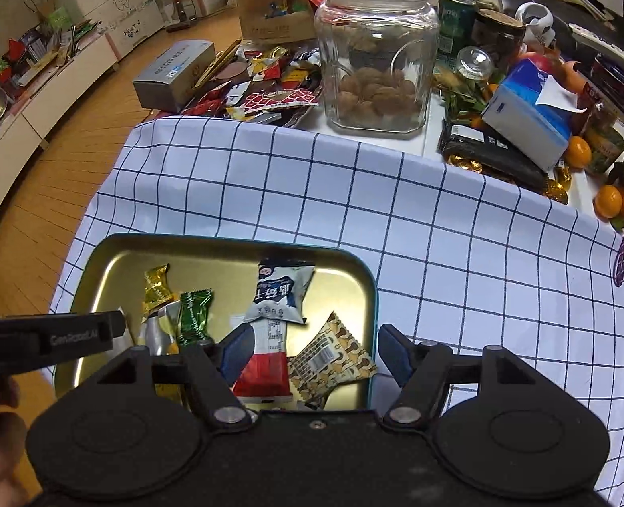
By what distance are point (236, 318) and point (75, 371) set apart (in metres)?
0.212

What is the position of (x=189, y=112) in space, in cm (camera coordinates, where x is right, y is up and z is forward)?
(-16.4, 18.8, 34.4)

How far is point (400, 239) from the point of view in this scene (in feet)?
0.883

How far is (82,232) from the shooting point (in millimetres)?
325

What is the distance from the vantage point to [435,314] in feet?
0.780

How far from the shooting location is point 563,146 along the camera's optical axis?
8.59 inches

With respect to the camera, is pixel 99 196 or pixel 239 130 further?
pixel 99 196

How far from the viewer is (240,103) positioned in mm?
348

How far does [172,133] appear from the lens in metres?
0.296

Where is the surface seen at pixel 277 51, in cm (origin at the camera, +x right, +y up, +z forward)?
(-6.2, 34.9, 43.0)

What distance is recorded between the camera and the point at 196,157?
290 millimetres

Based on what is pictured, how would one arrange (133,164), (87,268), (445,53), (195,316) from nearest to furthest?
(195,316)
(87,268)
(133,164)
(445,53)

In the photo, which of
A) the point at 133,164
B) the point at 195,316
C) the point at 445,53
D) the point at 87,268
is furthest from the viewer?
the point at 445,53

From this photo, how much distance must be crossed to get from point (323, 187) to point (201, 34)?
1847 millimetres

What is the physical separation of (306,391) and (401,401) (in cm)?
17.9

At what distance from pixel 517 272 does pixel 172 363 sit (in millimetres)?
291

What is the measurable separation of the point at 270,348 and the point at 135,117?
1228 mm

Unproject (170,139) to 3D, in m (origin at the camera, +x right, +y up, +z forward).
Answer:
(-0.162, 0.130, 0.296)

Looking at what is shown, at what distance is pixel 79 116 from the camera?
116.6 cm

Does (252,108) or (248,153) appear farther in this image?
(252,108)

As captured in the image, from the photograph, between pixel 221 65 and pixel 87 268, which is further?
pixel 221 65

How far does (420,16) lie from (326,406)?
35.6 cm

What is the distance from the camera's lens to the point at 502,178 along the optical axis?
10.75 inches
